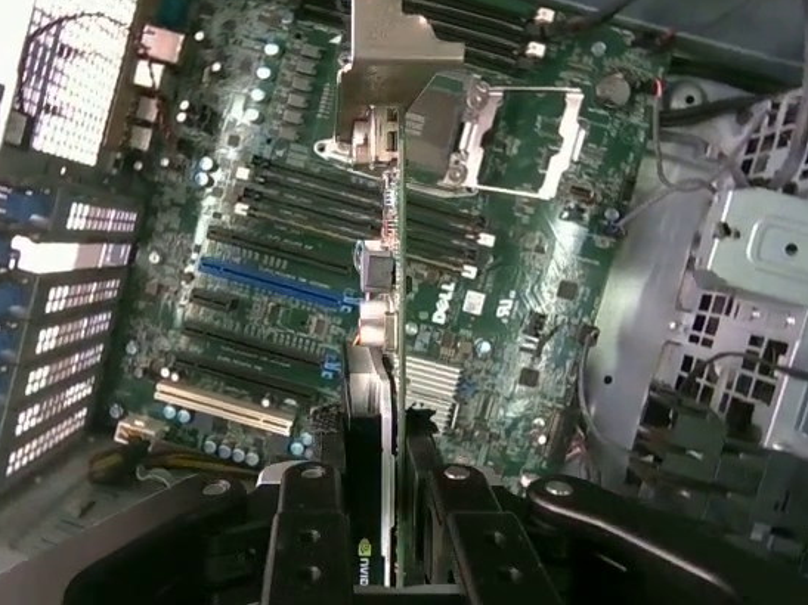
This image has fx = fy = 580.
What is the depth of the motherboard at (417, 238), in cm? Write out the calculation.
Actual span ≈ 29.5 cm
Edge pixels: (140, 175), (605, 281)
Span in the image = √((605 - 140)² + (281 - 175)²) = 477 px
Distance = focal length · actual span / span in the image = 580 · 29.5 / 477 = 35.9 cm
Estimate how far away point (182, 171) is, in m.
0.361
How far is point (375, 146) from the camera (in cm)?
14.8
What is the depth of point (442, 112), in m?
0.354
